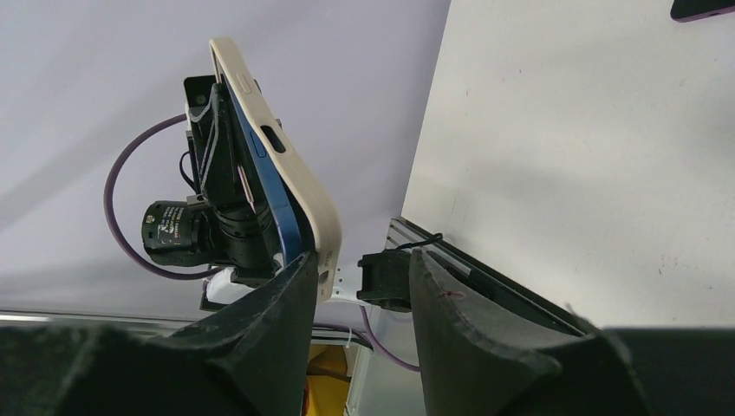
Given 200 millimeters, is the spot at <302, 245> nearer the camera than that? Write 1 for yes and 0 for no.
1
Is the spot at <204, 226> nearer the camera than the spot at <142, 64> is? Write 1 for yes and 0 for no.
1
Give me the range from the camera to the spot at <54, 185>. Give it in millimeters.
660
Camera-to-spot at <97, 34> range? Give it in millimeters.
632
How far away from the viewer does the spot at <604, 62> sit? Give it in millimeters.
383
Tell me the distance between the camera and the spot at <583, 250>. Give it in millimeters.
369
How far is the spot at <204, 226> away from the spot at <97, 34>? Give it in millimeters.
538
